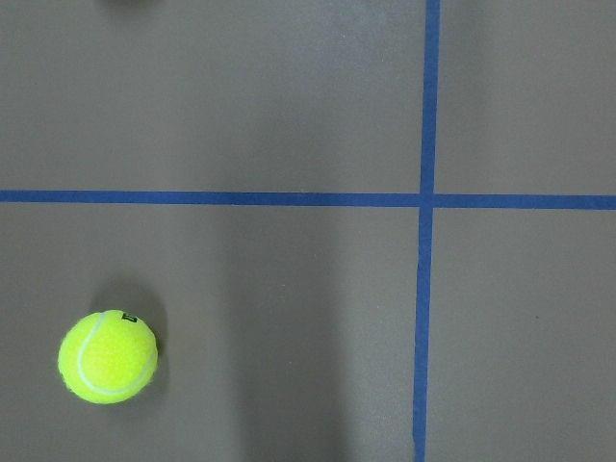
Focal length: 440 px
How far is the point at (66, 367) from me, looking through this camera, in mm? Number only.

304

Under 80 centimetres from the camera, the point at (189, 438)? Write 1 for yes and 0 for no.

1

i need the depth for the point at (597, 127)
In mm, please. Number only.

312

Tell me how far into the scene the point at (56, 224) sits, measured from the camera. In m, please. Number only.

0.369

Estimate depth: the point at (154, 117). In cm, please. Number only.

35.4

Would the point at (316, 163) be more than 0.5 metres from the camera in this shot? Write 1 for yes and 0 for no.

0

